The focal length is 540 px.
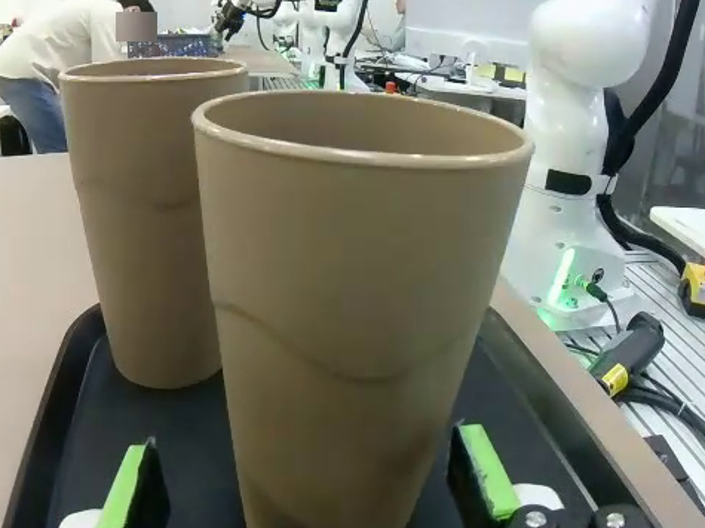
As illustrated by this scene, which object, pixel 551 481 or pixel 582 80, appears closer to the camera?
pixel 551 481

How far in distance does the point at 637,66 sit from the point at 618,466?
445 mm

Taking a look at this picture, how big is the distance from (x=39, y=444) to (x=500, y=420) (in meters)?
0.224

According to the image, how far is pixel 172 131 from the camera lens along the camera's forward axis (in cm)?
19.9

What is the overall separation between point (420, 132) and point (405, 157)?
0.075 meters

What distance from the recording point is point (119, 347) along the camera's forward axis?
0.836 ft

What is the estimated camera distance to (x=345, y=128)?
17.4 centimetres

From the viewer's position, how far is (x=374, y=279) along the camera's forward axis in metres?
0.108

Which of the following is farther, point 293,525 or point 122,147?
point 122,147

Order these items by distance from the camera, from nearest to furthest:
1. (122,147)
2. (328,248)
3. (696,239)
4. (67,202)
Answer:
(328,248), (122,147), (67,202), (696,239)

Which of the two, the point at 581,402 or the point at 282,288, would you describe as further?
the point at 581,402

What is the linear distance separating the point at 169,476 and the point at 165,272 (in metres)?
0.091

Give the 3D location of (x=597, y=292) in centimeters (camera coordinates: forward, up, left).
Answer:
(60.9, -3.4, -29.9)

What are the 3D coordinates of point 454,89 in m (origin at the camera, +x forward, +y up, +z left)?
(1.944, 0.658, -0.393)

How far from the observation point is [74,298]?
336 mm

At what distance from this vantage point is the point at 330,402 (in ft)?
0.413

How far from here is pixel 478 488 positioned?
112mm

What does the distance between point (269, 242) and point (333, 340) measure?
26 millimetres

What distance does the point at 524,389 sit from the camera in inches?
11.14

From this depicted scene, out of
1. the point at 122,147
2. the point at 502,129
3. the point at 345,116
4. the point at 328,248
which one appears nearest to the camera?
the point at 328,248

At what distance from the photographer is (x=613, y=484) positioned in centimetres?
21.1

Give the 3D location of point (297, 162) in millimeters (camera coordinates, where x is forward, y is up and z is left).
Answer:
(98, 19, 10)

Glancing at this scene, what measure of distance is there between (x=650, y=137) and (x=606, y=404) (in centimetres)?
327.2
